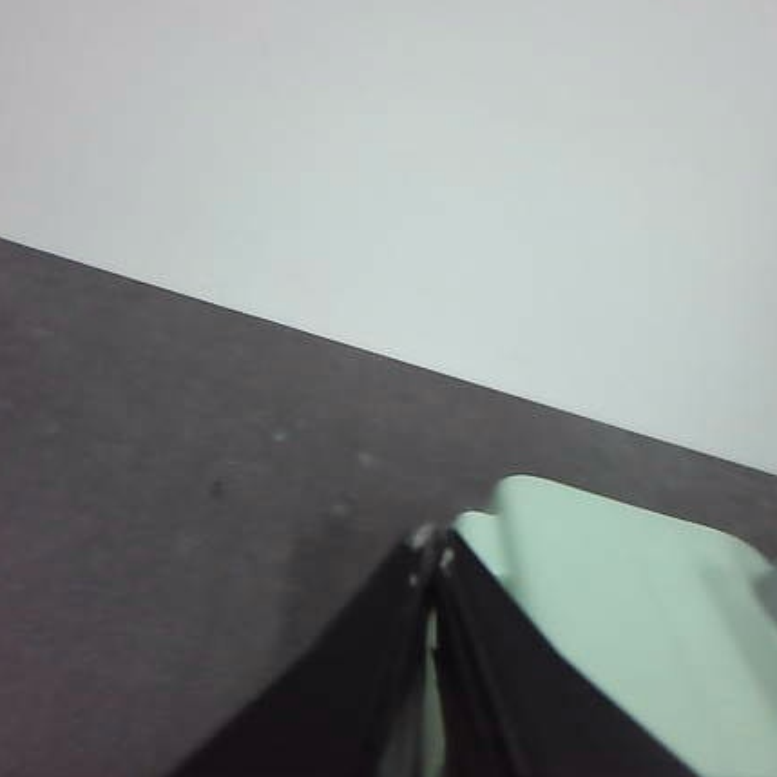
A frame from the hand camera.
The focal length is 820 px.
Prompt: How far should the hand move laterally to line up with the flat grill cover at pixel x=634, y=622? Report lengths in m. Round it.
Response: 0.09 meters to the right

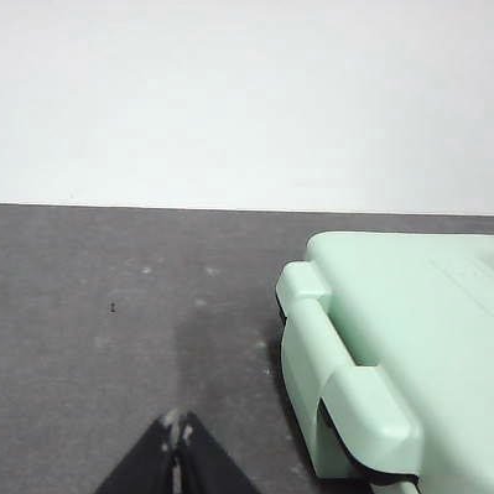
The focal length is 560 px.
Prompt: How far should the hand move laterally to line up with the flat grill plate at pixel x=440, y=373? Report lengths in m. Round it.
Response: 0.11 meters to the right

